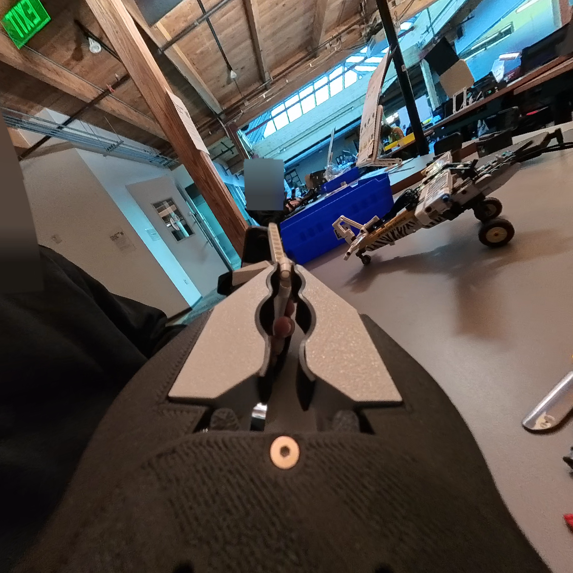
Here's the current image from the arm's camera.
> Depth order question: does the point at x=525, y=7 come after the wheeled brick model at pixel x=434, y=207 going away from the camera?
Yep
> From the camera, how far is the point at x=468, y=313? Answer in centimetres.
21.2 centimetres
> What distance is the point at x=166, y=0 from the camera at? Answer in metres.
1.732 metres
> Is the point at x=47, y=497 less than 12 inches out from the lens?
Yep
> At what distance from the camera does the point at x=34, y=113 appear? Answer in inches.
127.0 inches
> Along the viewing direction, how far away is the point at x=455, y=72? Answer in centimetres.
215.0 centimetres
